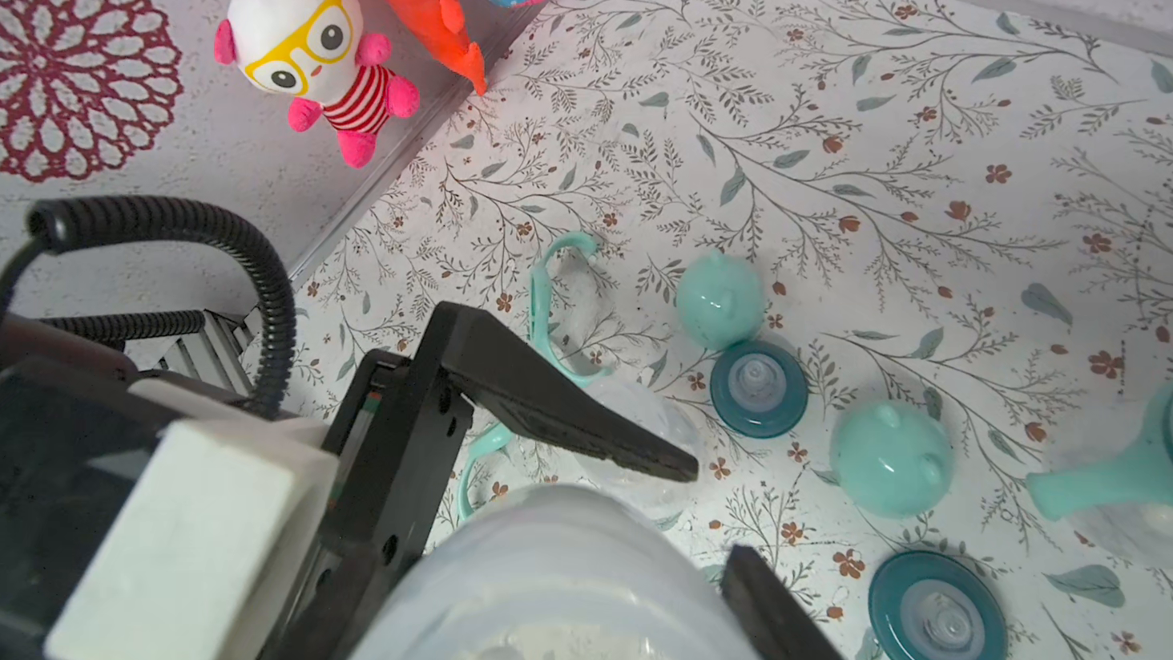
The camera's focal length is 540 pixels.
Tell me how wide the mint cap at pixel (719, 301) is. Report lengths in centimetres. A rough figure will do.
7 cm.
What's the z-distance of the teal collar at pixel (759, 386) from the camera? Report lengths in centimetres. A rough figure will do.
38 cm.
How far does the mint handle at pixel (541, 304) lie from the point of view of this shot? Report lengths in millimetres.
441 mm.
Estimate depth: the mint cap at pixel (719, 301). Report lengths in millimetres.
399 mm.
